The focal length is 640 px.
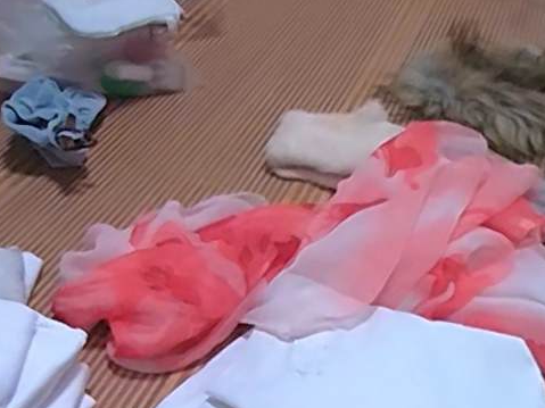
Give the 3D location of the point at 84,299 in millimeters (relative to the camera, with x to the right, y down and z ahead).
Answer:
(-133, 68, 448)

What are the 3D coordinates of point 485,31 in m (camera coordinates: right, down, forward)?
(0.215, -0.178, 0.678)

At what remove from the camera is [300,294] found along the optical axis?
45.6 cm

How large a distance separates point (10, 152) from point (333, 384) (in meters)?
0.420

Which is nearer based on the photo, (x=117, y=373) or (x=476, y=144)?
(x=117, y=373)

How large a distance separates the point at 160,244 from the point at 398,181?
0.197 m

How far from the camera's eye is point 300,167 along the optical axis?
60.6 centimetres

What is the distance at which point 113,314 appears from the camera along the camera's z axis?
44.1cm

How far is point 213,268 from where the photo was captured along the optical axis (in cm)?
46.2

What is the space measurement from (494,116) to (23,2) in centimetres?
48.3

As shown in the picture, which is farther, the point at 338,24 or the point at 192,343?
the point at 338,24

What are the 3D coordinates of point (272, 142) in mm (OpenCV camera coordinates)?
(-1, -59, 614)

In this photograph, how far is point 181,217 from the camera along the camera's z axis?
1.628ft

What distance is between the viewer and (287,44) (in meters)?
0.799

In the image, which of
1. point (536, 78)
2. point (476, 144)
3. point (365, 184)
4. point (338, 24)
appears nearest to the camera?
point (365, 184)

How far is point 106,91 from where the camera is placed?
2.233 ft

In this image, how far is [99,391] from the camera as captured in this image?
1.433 ft

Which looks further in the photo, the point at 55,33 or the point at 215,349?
the point at 55,33

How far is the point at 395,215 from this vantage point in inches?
19.47

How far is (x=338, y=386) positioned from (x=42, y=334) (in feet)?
0.592

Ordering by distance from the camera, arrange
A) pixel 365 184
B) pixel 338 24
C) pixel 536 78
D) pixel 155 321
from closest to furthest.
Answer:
pixel 155 321, pixel 365 184, pixel 536 78, pixel 338 24

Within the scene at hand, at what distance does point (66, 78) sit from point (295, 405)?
17.49 inches

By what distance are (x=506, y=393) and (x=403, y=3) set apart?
0.611 m
